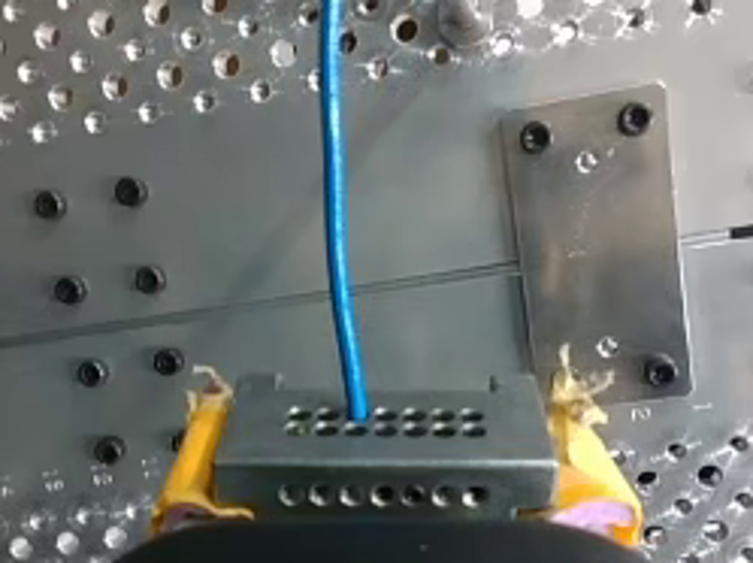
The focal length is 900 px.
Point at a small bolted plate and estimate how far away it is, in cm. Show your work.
Location: (591, 186)
Edges: (582, 97), (610, 402)
Span in the image = √((610 - 582)² + (402 - 97)²) = 306 px
Actual span ≈ 9.9 cm
Depth = focal length · actual span / span in the image = 900 · 9.9 / 306 = 29.1 cm
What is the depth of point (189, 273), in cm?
32.3
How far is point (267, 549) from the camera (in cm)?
8.5
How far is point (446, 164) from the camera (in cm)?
30.1
